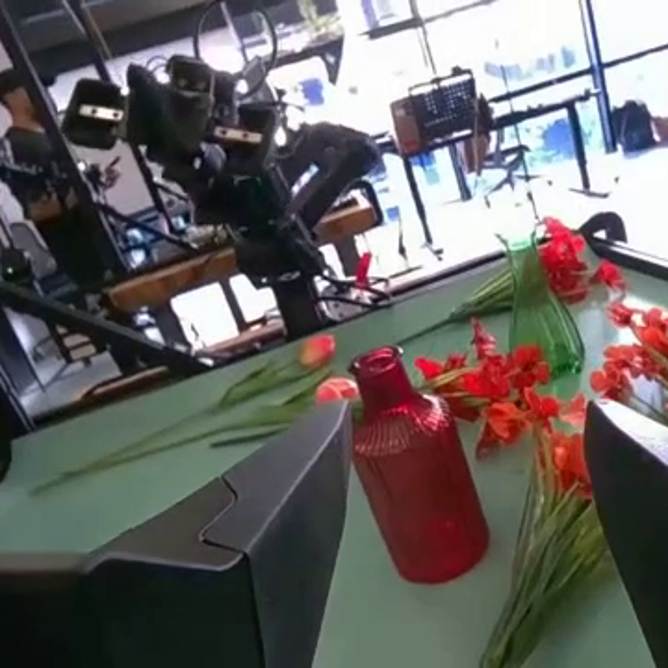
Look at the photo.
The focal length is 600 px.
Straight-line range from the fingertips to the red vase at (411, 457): 7.8 inches.
